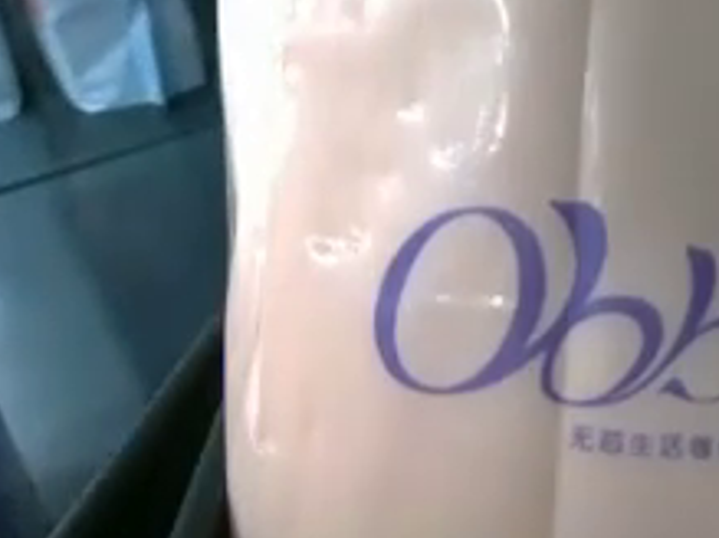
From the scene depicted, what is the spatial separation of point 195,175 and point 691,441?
53.3cm

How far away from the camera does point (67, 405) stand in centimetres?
45.7

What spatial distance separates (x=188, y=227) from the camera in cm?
55.6

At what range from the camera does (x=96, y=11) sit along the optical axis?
61.0 centimetres

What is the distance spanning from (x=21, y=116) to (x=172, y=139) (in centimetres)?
9.8

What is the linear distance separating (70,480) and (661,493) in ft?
1.22

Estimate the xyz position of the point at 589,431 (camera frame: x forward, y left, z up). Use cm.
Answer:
(7.6, -1.7, -1.2)

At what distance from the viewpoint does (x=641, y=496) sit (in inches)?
2.96

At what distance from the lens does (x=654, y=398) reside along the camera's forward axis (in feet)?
0.25

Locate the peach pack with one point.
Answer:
[602,329]

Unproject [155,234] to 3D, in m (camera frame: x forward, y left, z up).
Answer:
(0.553, 0.099, 0.015)

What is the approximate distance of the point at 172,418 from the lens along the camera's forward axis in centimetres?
9.8

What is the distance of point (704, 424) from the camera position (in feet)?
0.24

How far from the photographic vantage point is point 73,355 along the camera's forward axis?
483 millimetres
